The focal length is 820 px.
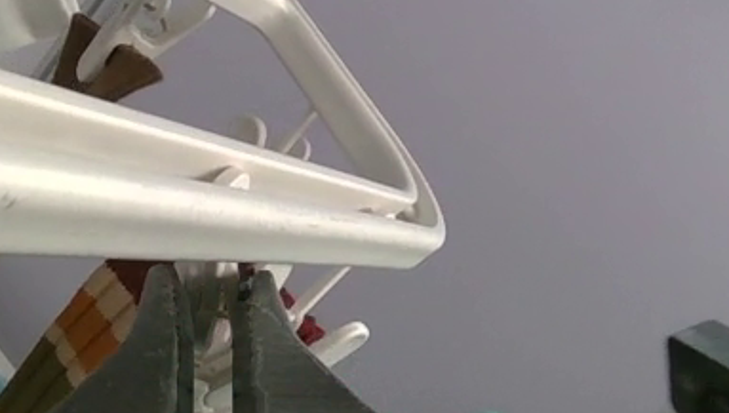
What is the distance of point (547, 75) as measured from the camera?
2.558 feet

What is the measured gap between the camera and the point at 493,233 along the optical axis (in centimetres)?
77.6

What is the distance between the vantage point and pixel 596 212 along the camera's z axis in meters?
0.761

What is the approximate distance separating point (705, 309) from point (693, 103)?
0.572 ft

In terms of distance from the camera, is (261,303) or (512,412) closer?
(261,303)

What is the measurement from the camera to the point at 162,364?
3.76 inches

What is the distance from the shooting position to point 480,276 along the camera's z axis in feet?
2.542

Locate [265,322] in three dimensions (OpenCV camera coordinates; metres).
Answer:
(-0.014, 0.016, 0.112)

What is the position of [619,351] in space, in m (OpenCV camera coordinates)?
(0.213, 0.124, 0.748)

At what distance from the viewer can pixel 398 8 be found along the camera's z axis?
32.10 inches

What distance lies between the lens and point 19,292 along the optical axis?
0.873m

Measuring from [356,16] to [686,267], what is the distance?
0.375 meters

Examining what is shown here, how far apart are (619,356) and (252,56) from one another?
443 mm

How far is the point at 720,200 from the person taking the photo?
74.2cm

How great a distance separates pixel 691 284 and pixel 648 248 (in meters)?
0.044
